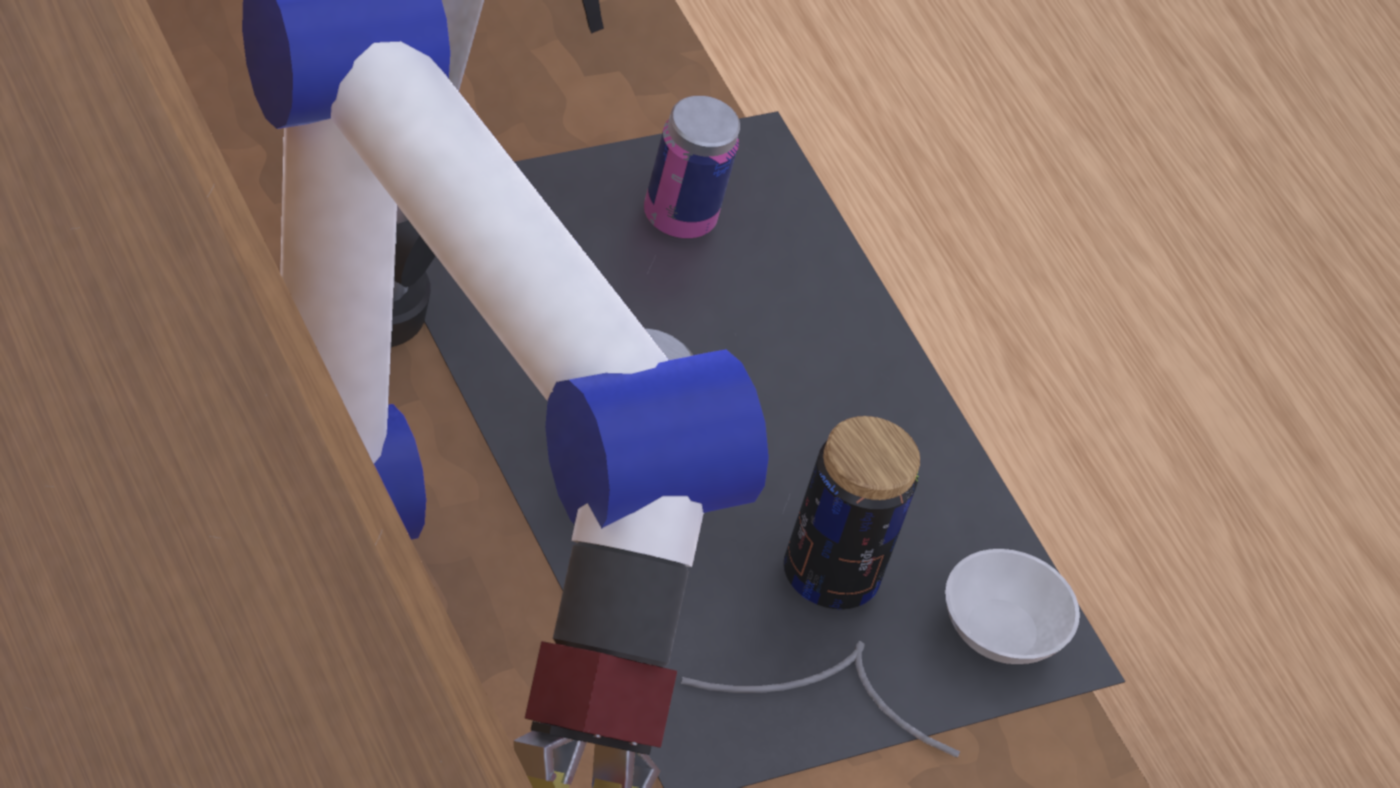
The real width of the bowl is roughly 0.10 m.
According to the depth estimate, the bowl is 2.78 m from the camera.
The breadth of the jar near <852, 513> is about 0.07 m.
